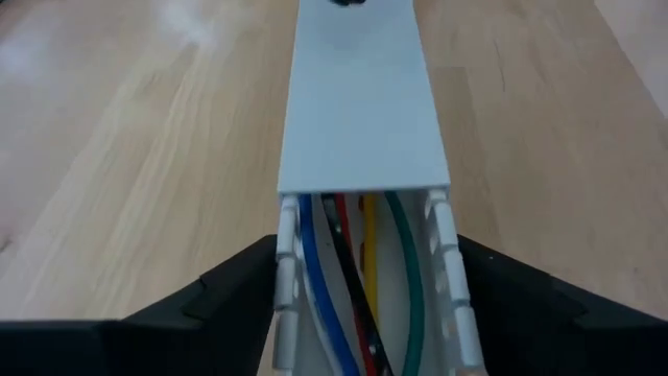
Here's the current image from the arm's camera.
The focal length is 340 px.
Looking at this wrist-camera photo, should the end effector go up or down to be pointed right at the white cover at (x=359, y=94)?
Up.

Measured only along the gripper's pointing direction, how far away from the fingertips is the white cover at (x=359, y=94)? Report lengths in m. Roughly is fine.
Around 0.02 metres.

